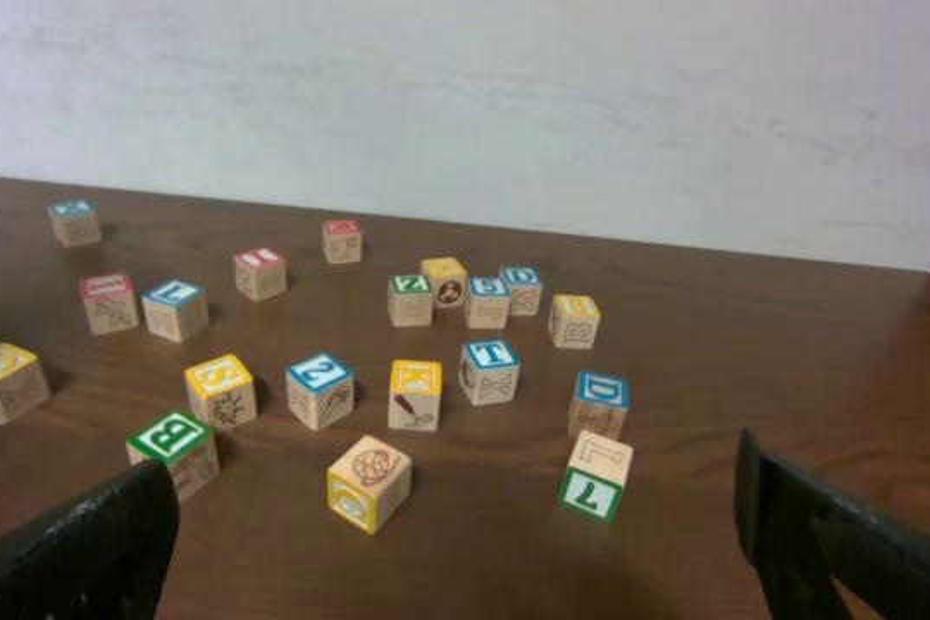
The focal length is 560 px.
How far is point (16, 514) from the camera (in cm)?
26.6
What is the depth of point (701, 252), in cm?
62.0
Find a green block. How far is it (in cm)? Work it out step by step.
Pixel: (591, 493)
Opposite edges: (564, 484), (617, 505)
Apparent size = sqrt((617 - 564)^2 + (505 - 484)^2) = 57 px
True size ≈ 2.8 cm
Distance from the camera = focal length * true size / apparent size = 560 * 2.8 / 57 = 27.5 cm
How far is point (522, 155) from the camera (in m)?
0.581
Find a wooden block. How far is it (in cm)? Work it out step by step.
Pixel: (371, 472)
Opposite edges: (339, 516), (395, 450)
Apparent size = sqrt((395 - 339)^2 + (516 - 450)^2) = 87 px
True size ≈ 4.3 cm
Distance from the camera = focal length * true size / apparent size = 560 * 4.3 / 87 = 27.7 cm
